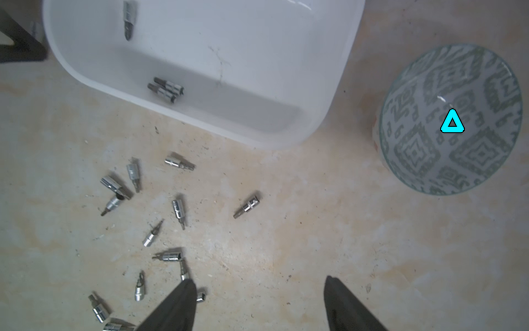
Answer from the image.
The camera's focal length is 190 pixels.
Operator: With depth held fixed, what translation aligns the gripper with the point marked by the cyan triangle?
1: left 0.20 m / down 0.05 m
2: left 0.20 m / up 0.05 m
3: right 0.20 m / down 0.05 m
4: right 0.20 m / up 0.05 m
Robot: 4
